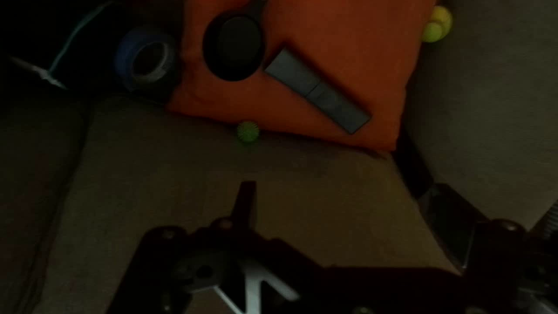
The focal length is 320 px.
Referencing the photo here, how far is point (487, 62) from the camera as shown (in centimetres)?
53.8

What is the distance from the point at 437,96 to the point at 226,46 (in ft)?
1.352

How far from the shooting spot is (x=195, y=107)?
1.746 feet

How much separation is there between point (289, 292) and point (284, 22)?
1.350ft

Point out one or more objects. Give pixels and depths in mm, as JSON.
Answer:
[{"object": "green spiky ball", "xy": [247, 131], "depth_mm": 545}, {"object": "blue tape roll", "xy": [146, 59], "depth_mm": 549}]

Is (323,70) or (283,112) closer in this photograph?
(323,70)

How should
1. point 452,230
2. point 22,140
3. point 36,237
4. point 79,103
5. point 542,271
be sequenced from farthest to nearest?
point 79,103 > point 22,140 > point 36,237 > point 452,230 > point 542,271

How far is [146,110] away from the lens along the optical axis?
545mm

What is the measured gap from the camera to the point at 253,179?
49.9 centimetres

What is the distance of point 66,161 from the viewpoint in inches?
18.49

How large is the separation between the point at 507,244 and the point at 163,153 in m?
0.457

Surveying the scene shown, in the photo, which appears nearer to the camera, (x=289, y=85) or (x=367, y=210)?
(x=289, y=85)

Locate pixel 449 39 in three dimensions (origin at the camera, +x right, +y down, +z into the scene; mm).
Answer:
(314, -222, 600)

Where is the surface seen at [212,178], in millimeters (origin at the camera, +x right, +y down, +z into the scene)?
(-104, 30, 479)

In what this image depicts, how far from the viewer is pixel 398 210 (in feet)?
1.782

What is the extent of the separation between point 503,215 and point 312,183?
329 mm

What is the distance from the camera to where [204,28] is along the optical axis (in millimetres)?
444

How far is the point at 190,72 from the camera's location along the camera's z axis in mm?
517
